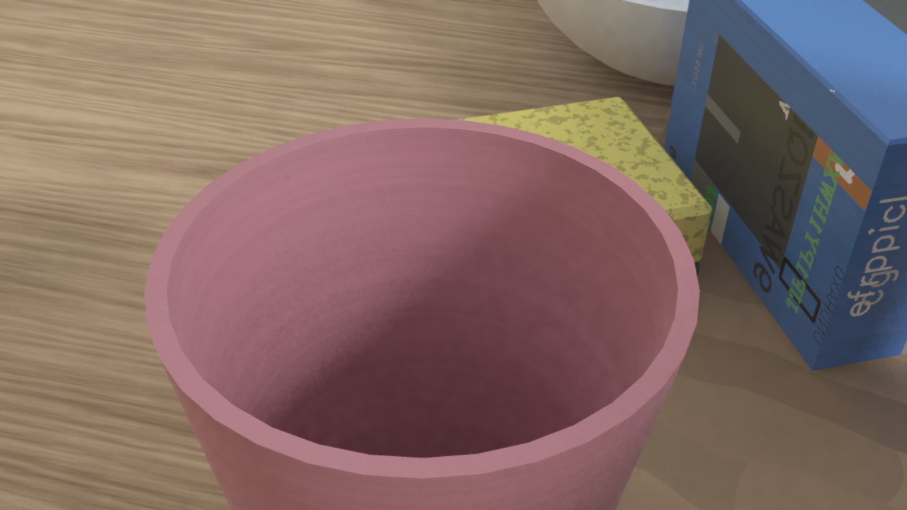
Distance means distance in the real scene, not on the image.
The estimated distance from the spot at pixel 382,157 to the spot at pixel 643,265 is 50 mm.
The camera's distance to the spot at pixel 743,263 comes out to 269 mm.
Seen from the camera, the spot at pixel 640,245 lies at a depth of 159 mm.
Judging by eye, the spot at pixel 114,46 is 370 mm from the camera.
The spot at pixel 884,253 lies at roughly 223 mm from the camera.
Straight-line distance, the spot at pixel 115,444 to the spot at pixel 743,263: 163 mm.
Measured from the camera, the spot at pixel 115,444 is 225 mm away.
The spot at pixel 382,157 lies at roughly 177 mm from the camera.
